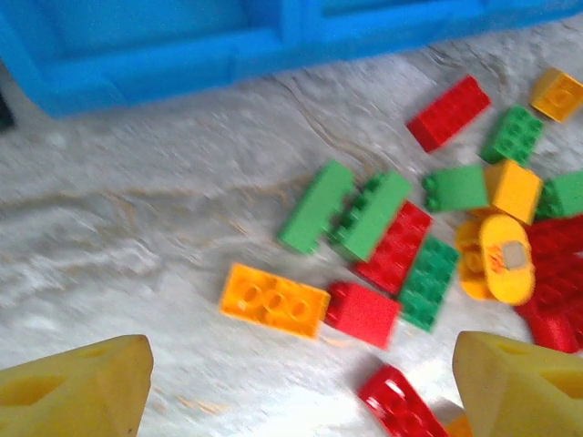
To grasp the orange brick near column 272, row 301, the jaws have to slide left.
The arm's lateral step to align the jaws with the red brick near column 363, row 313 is 0.040 meters to the right.
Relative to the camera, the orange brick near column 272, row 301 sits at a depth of 0.227 meters.
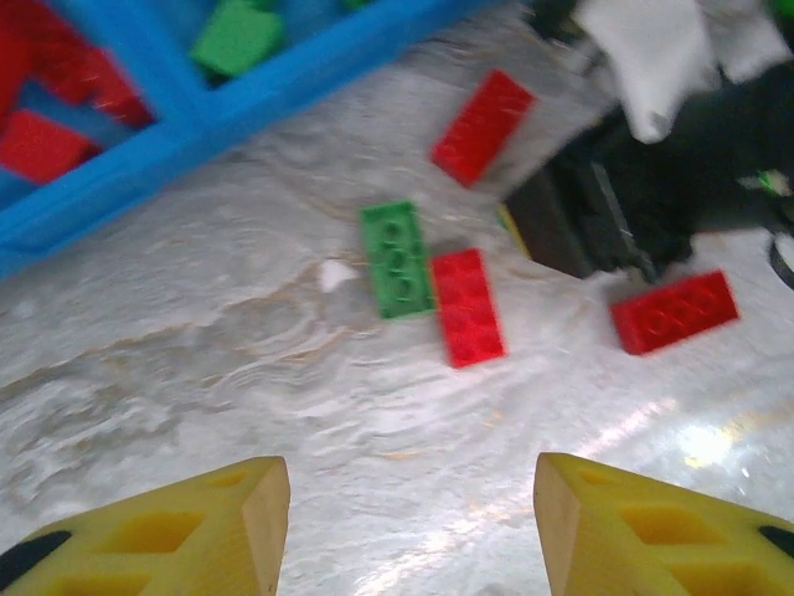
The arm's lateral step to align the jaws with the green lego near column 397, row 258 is 0.007 meters to the left.
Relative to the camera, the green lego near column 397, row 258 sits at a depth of 0.274 meters.
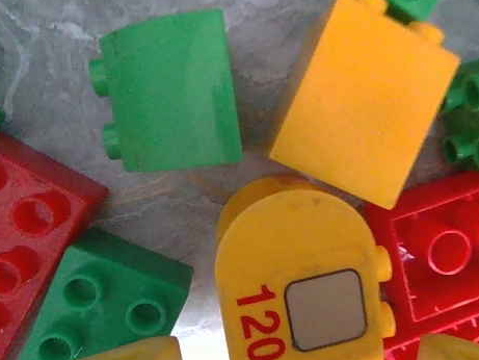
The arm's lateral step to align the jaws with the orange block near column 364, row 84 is 0.014 meters to the right.
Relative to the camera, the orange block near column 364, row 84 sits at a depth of 0.089 meters.
